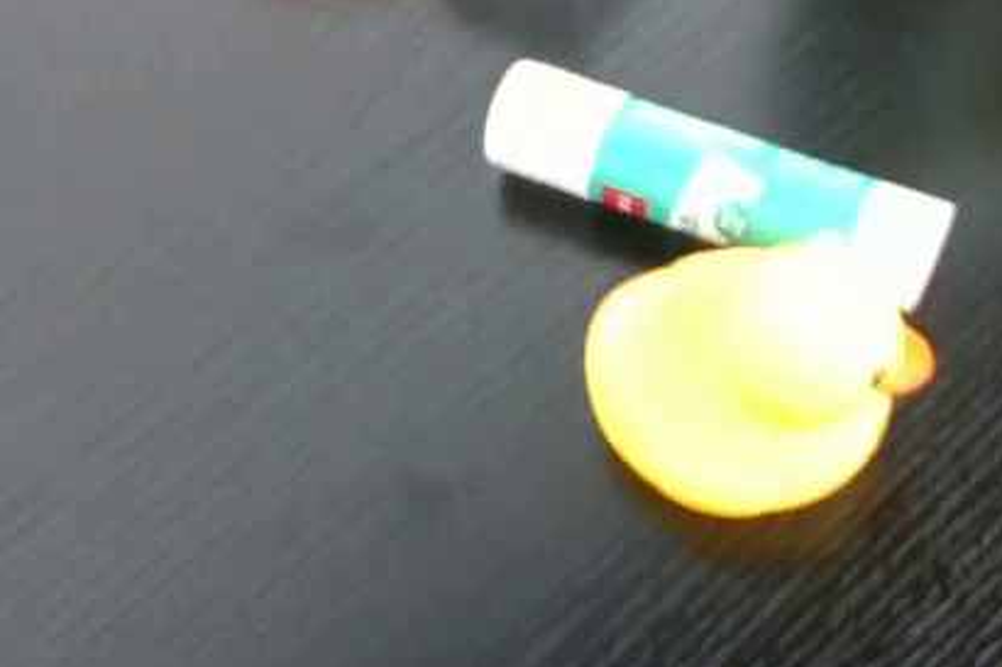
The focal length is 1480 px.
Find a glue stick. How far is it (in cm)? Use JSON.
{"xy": [717, 191], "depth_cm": 24.2}
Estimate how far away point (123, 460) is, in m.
0.252
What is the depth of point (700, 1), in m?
0.285
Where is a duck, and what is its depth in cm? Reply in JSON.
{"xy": [746, 382], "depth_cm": 21.3}
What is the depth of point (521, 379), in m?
0.252
